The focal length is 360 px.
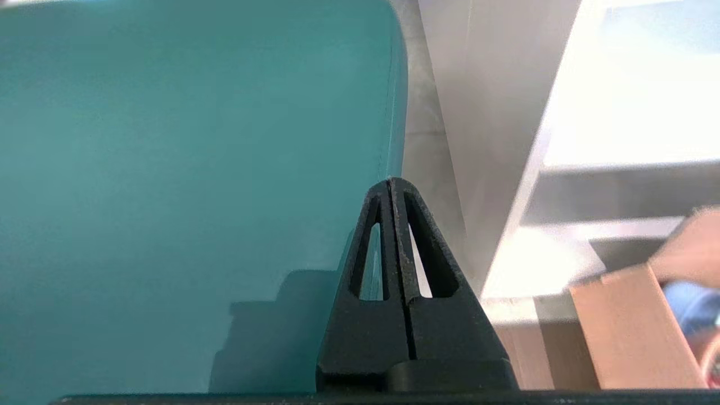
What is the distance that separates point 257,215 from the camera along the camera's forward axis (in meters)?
0.205

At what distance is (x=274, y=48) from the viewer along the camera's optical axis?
0.858 feet

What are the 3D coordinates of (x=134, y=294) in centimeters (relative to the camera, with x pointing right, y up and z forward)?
(-12.1, -4.8, 19.0)

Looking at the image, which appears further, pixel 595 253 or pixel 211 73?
pixel 595 253

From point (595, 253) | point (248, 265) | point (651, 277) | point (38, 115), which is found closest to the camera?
point (248, 265)

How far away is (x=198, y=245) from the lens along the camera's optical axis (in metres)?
0.200

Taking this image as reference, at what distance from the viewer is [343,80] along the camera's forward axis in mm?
243

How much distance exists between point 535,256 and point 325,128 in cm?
58.4

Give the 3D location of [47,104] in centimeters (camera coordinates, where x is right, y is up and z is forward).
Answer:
(-22.9, 7.1, 26.0)

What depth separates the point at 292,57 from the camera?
25.7 cm

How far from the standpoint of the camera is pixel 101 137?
0.242 m

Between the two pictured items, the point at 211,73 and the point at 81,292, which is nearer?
the point at 81,292

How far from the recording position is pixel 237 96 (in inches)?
9.76

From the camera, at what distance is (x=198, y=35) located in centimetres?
27.4

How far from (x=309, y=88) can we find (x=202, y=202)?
0.103 meters

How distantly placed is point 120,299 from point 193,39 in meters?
0.194

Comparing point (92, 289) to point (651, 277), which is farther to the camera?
point (651, 277)

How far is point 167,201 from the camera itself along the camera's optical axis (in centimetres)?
21.5

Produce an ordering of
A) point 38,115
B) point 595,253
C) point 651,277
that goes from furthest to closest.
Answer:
point 595,253 → point 651,277 → point 38,115

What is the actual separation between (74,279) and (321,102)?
176 millimetres

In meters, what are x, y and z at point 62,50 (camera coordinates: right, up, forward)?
(-0.237, 0.120, 0.282)

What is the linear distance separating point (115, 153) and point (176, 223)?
0.076 meters

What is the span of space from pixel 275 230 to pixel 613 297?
0.597 m
